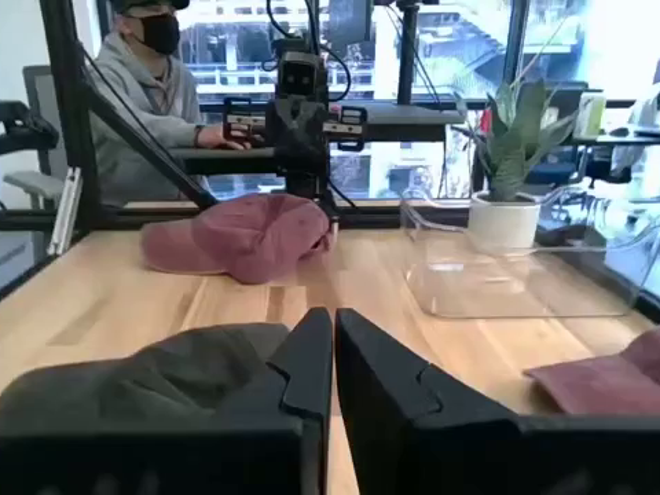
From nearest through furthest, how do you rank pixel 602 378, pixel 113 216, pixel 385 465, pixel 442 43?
pixel 385 465 < pixel 602 378 < pixel 113 216 < pixel 442 43

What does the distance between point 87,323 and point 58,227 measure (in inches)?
10.53

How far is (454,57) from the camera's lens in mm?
3512

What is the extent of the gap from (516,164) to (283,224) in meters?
0.325

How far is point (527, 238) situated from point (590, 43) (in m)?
3.536

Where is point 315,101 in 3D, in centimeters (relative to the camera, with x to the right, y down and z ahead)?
(-1.9, -18.7, 56.8)

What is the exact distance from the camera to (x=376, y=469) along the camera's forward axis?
0.239ft

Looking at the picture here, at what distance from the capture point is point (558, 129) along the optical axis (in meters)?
0.620

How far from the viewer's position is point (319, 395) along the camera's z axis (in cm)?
6.4

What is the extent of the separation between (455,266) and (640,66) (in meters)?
3.746

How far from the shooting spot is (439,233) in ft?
1.514

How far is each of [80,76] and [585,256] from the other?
0.701 metres

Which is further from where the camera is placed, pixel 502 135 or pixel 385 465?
pixel 502 135

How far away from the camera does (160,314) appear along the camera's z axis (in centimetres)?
47.2

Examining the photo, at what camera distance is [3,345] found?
1.339 ft

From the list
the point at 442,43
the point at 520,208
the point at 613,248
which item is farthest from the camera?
the point at 442,43

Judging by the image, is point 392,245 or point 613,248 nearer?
point 613,248

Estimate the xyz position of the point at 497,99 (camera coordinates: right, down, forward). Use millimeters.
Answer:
(225, -201, 621)

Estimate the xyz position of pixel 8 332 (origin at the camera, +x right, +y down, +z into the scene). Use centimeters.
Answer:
(-33.2, 8.7, 43.1)

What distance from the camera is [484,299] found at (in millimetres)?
482

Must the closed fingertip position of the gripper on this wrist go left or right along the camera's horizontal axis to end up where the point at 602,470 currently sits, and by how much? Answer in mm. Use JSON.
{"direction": "right", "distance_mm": 20}

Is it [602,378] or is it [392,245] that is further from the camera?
[392,245]

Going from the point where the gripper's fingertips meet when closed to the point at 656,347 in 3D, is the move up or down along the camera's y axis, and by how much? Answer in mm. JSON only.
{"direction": "down", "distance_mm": 56}

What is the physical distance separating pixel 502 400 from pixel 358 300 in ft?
0.632

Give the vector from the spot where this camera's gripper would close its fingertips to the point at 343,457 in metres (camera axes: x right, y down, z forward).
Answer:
(0.007, 0.125, 0.196)

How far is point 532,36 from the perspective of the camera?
3415 mm

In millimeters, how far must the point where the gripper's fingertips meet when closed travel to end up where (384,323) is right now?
367
